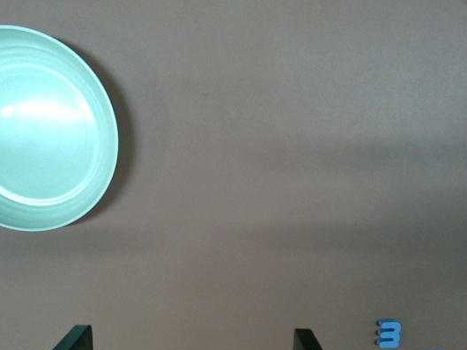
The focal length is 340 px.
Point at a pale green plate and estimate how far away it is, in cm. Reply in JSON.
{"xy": [25, 131], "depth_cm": 35.9}
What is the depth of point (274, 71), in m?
0.35
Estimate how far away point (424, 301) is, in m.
0.41
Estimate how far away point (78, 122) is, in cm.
35.5
